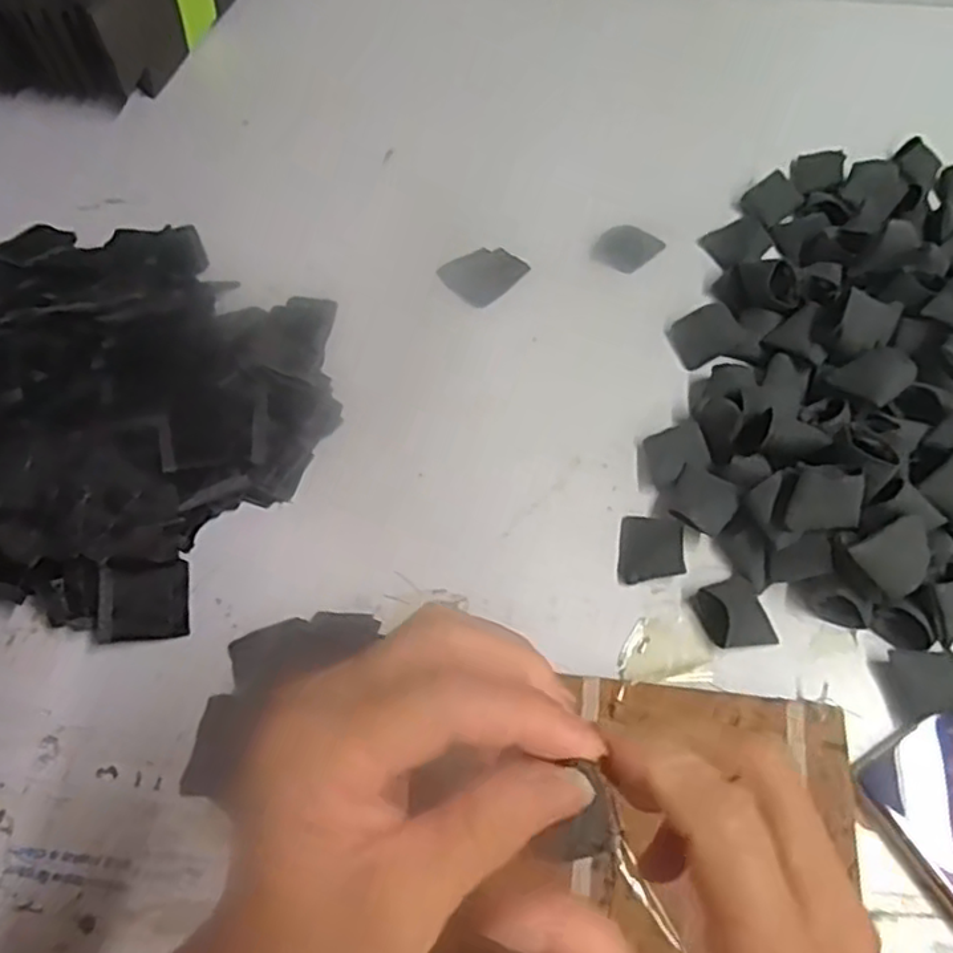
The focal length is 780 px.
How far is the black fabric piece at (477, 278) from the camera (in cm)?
58.1
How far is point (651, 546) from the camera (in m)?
0.47
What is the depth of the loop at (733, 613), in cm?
44.5
